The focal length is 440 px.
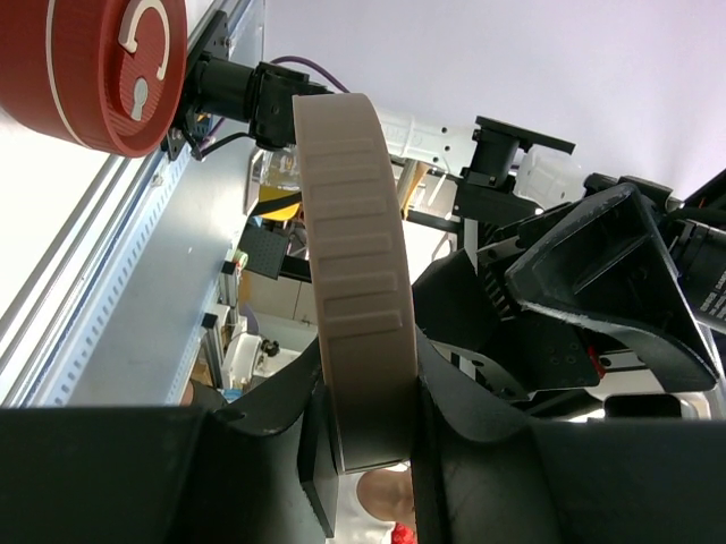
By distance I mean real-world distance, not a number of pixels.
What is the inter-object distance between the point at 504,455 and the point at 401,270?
5.6 centimetres

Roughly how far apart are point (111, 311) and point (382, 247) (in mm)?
436

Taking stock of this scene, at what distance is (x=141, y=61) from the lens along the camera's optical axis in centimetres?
25.1

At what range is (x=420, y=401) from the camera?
80 millimetres

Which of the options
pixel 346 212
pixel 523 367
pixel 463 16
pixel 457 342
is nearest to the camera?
pixel 346 212

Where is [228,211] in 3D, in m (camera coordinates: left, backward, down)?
(0.273, -0.860, -0.119)

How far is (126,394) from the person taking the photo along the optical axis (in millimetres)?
534

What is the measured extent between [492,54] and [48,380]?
77.6 centimetres

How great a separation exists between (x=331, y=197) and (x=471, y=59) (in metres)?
0.790

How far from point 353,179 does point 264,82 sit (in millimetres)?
433

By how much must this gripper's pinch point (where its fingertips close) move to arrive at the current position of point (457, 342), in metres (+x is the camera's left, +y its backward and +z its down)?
(-0.046, -0.084, 0.018)

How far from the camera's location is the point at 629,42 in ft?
2.336

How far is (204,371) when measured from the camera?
3.428 ft

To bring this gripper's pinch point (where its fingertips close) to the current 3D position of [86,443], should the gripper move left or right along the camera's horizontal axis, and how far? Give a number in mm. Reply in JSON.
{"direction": "left", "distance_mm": 22}

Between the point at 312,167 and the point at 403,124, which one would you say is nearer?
the point at 312,167

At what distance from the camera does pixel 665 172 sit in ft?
3.015

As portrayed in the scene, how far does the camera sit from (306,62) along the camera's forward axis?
2.602 feet

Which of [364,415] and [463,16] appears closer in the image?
[364,415]

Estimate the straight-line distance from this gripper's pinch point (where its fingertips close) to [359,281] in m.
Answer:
0.063

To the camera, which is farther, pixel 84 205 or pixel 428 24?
pixel 428 24

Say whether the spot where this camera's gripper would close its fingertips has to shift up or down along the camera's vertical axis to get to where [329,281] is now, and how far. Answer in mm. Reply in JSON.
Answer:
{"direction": "up", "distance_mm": 17}

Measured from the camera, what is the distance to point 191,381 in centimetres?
96.8

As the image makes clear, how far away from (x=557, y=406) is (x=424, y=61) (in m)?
0.682

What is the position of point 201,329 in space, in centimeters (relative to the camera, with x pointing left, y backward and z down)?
(32.7, -86.2, 11.0)

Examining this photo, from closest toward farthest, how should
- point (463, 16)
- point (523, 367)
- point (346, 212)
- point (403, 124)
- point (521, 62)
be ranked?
point (346, 212) < point (523, 367) < point (403, 124) < point (463, 16) < point (521, 62)

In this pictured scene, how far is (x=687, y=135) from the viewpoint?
2.756 feet

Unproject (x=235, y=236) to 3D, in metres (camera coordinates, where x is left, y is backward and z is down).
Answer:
(0.299, -0.993, -0.082)
